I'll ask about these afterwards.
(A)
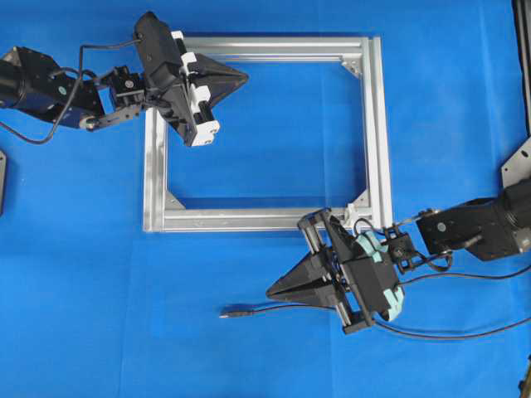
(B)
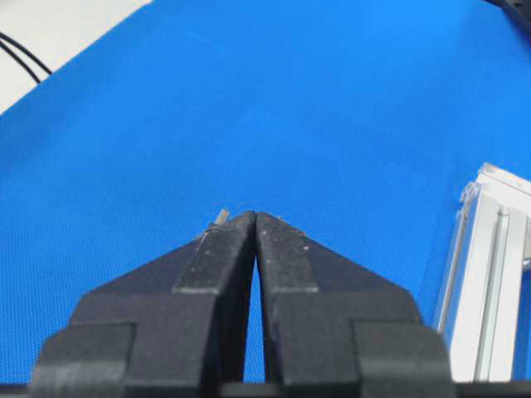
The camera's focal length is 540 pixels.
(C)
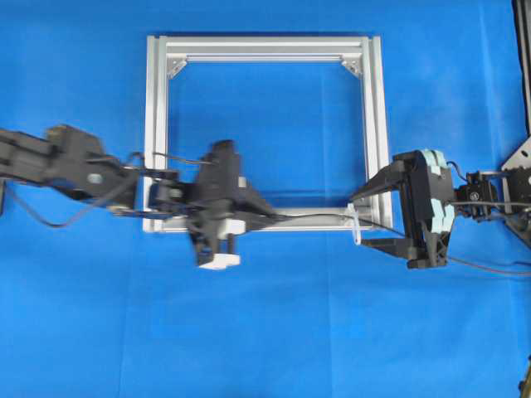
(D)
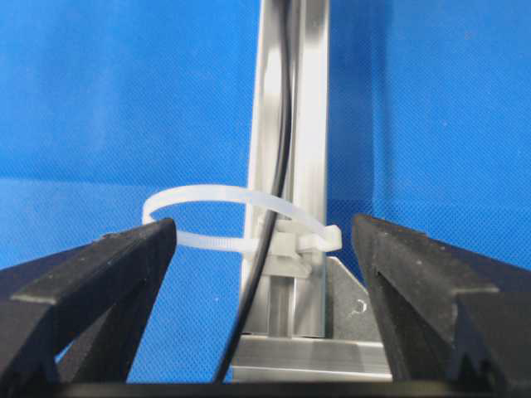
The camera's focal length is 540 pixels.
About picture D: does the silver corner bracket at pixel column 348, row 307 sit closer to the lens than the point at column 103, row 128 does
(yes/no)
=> yes
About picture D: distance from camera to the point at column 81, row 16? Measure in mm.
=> The camera is 277 millimeters from the point at column 81, row 16.
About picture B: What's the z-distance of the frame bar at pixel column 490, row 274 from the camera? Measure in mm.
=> I'd say 288 millimeters.
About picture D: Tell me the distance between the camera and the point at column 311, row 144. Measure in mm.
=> Around 214 millimeters.
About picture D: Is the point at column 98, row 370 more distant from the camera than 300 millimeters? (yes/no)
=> no
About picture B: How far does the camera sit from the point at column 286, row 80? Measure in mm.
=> I'd estimate 387 millimeters.
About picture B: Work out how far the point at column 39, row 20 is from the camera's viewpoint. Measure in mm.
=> Roughly 418 millimeters.
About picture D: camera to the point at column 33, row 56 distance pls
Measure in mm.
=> Somewhere near 268 millimeters.
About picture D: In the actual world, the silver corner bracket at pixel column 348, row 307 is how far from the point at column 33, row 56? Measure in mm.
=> Estimated: 197 millimeters.
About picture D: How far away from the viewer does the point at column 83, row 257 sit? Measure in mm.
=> Depth: 107 millimeters.
